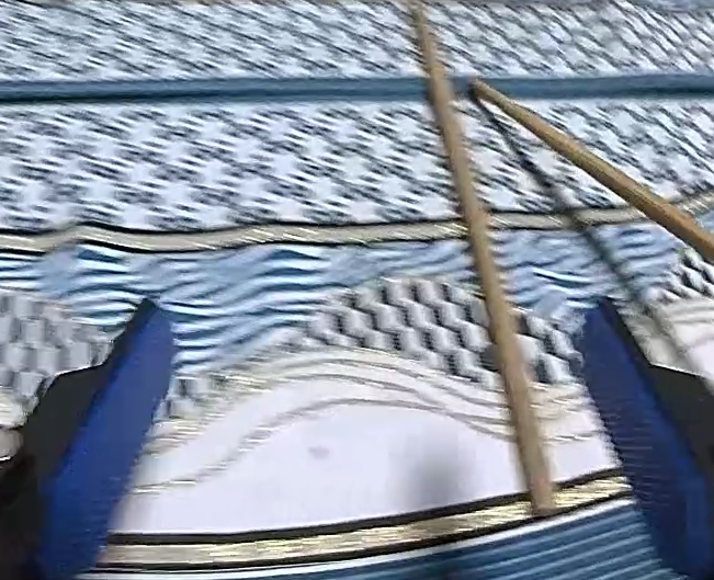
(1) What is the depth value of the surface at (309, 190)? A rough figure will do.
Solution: 227 mm.
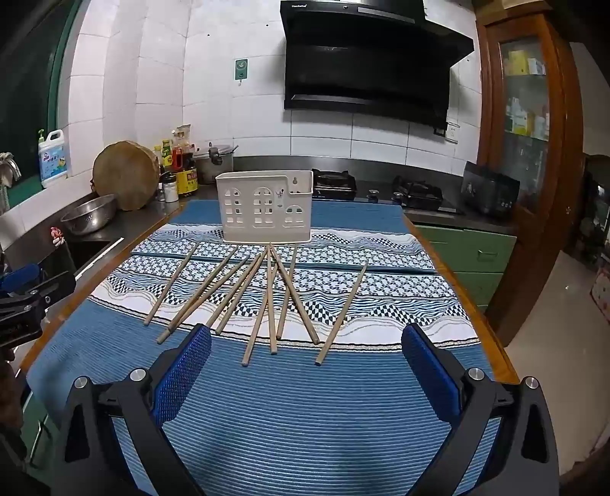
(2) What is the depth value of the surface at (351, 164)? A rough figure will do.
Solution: 1188 mm.
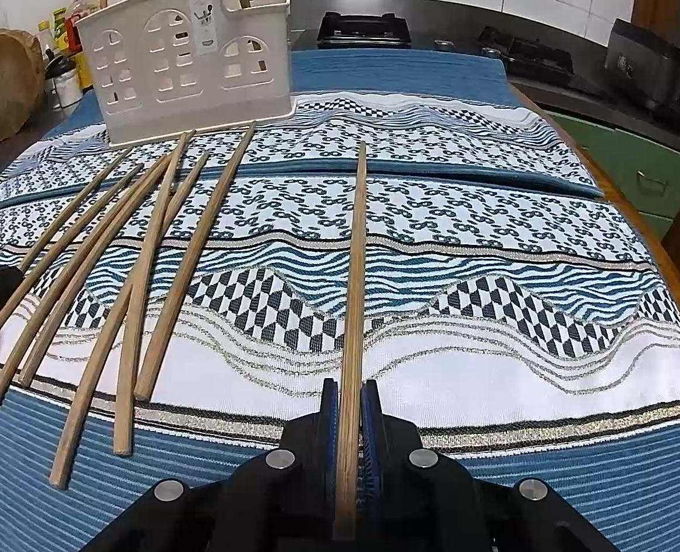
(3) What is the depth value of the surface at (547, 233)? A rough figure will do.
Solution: 189 mm.
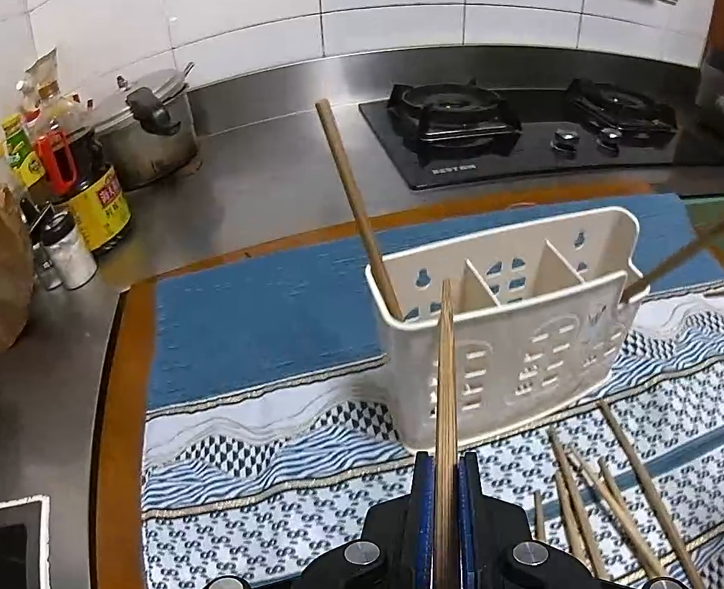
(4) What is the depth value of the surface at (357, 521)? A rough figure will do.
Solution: 281 mm.
